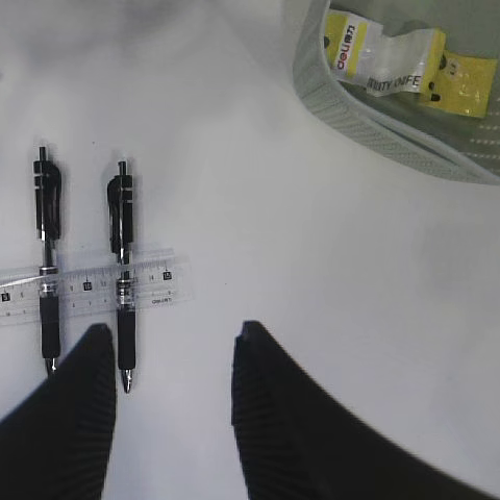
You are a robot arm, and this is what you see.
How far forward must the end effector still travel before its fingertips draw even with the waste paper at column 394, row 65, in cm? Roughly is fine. 23 centimetres
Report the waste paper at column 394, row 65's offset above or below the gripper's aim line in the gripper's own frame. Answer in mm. up by 34 millimetres
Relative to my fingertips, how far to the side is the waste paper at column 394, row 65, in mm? right by 143 millimetres
